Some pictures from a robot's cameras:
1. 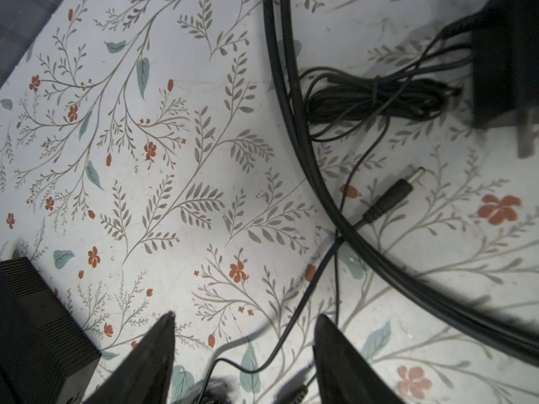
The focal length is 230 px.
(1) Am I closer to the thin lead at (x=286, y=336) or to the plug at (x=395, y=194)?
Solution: The thin lead
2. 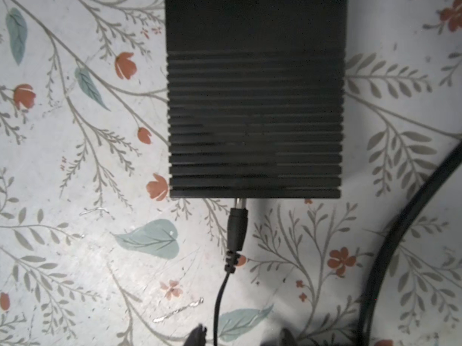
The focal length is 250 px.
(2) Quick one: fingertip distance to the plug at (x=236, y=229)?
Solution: 4.0 cm
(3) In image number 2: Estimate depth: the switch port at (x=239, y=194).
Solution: 9.7 cm
